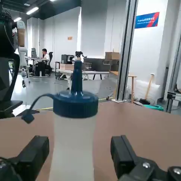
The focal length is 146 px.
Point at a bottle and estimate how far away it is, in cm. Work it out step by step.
Location: (72, 151)
Edges: (54, 120), (95, 122)
Span in the image = √((95 − 54)² + (122 − 120)²) = 41 px
True span ≈ 4.8 cm
Depth = focal length × true span / span in the image = 146 × 4.8 / 41 = 17.1 cm
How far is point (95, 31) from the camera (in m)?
5.23
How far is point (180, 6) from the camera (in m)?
3.26
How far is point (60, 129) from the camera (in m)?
0.16
